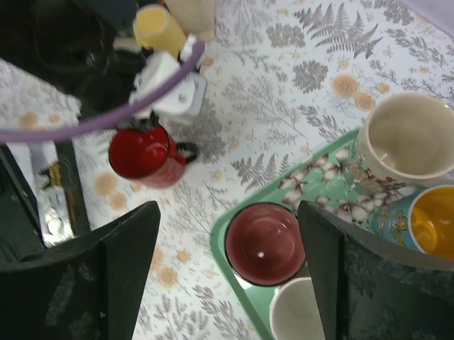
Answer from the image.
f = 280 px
With a gradient filter shading the upper part of the frame, which of the yellow cup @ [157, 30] or the red mug receives heavier shading?
The yellow cup.
Does a band rising from the image's bottom edge touch the yellow cup before it touches the red mug?
No.
If this photo were flipped horizontally, which side would the yellow cup be on, right or left?
Right.
If a tag for the gripper must sit beside it facing the yellow cup, should it go on the gripper's right or left side?
Left.
